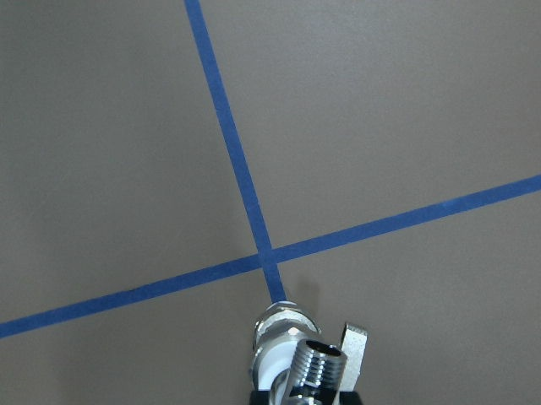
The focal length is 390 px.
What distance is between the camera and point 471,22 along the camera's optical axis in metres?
0.263

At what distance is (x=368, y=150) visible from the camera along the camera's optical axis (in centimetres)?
26.4

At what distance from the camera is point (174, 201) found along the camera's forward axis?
268 mm

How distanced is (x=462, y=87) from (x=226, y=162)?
167 millimetres

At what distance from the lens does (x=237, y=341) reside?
0.869 ft

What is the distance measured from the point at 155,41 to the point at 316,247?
0.181 meters

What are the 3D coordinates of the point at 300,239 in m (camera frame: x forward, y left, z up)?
(0.265, -0.020, -0.026)

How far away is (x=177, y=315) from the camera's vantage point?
26.7 centimetres

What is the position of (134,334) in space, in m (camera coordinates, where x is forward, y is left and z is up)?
(0.268, 0.093, -0.092)

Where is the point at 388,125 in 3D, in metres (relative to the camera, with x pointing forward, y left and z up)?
(0.264, -0.080, 0.051)

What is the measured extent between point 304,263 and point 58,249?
0.171 meters

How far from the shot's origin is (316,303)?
264 mm

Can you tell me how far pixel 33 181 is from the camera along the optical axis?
0.893 ft

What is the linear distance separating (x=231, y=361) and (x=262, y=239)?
0.086 meters

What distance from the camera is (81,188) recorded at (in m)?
0.271

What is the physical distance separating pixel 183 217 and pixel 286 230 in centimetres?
7.1

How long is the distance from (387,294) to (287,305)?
0.221 feet

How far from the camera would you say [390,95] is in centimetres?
26.4
